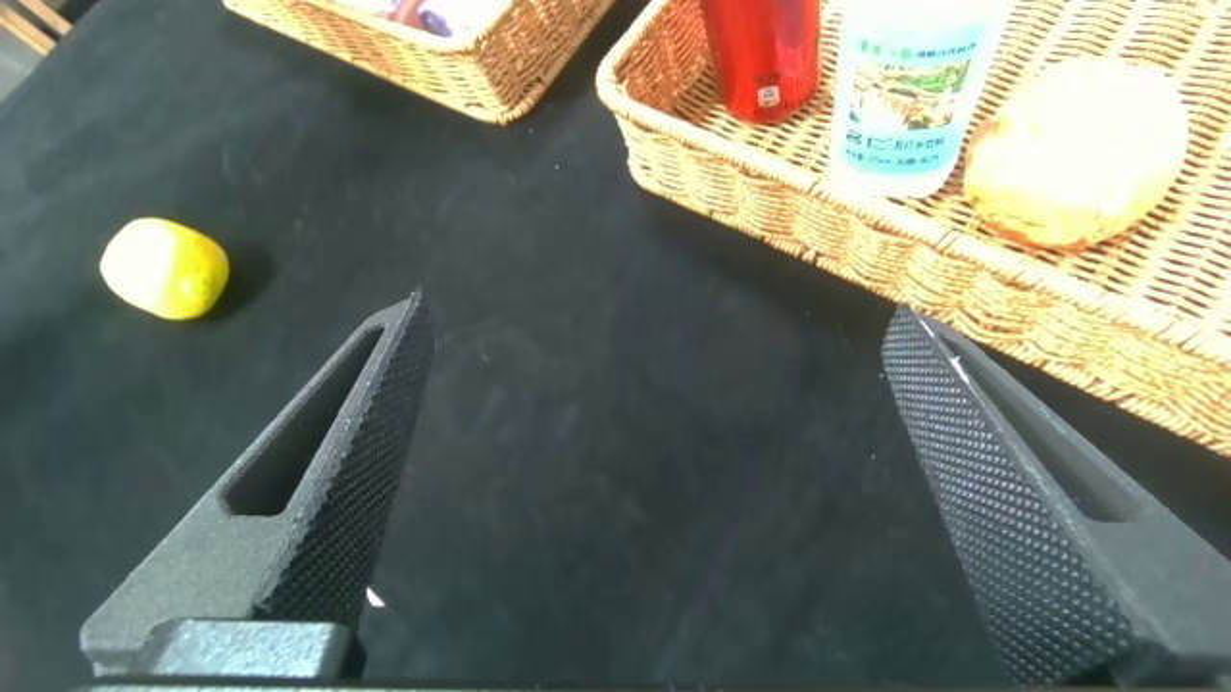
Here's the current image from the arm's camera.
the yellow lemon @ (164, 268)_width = 0.075 m.
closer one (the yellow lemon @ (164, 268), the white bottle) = The white bottle.
